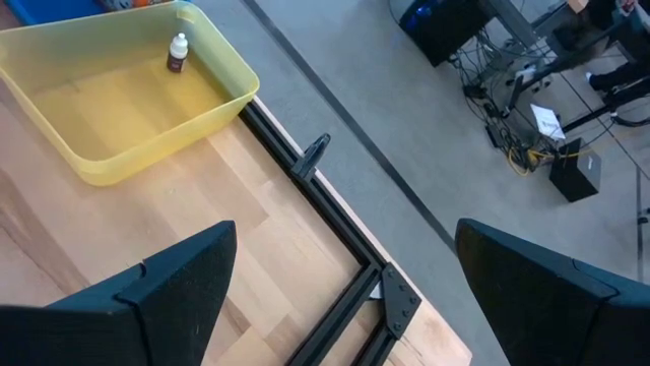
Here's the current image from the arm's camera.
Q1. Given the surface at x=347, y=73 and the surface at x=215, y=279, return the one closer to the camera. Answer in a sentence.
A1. The surface at x=215, y=279 is closer.

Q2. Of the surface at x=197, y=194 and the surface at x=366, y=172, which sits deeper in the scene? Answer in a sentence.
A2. The surface at x=366, y=172 is farther.

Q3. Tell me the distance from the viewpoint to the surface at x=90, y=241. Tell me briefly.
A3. Maybe 27 cm.

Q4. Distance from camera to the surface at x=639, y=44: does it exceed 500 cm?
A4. No

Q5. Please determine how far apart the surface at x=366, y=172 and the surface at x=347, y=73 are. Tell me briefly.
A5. 64 cm or so.

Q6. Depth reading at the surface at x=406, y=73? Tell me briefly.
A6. Around 222 cm.

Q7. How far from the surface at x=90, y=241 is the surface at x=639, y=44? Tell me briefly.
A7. Just about 313 cm.

